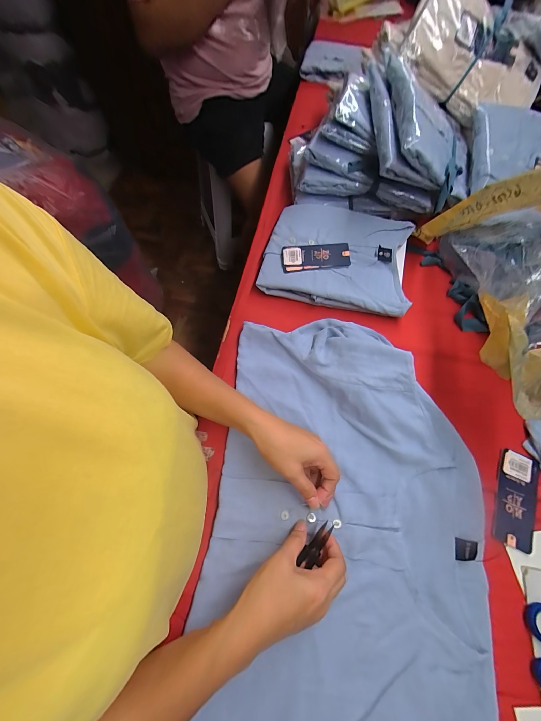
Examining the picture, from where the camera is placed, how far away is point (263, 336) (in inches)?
17.36

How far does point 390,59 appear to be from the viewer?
1.354 feet

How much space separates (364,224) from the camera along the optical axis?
0.511 metres

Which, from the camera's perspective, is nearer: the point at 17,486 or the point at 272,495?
the point at 17,486

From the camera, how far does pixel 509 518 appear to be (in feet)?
1.132

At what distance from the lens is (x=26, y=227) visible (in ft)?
0.579

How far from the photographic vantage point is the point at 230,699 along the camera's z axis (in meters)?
0.287

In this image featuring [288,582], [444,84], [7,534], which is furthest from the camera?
[444,84]

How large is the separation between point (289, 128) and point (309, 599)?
88.4 cm

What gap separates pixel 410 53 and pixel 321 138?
203mm

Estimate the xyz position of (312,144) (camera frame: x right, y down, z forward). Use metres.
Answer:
(0.077, -0.387, 0.486)

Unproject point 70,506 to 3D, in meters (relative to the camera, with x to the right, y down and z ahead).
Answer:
(-0.116, 0.085, 0.156)

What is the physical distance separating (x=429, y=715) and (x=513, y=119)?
83.8cm

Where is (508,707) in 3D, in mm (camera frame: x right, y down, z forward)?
(249, 364, 275)

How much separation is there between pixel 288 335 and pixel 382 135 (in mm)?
348

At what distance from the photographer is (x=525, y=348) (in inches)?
10.46

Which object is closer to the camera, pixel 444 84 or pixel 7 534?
pixel 7 534

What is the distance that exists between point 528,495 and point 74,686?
499 mm

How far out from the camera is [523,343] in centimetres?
26.3

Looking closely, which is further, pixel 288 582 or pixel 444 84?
pixel 444 84

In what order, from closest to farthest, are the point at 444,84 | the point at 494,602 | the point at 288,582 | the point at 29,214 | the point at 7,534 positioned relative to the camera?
the point at 7,534
the point at 29,214
the point at 288,582
the point at 494,602
the point at 444,84

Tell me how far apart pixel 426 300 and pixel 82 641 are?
587 mm

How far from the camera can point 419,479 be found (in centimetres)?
35.7
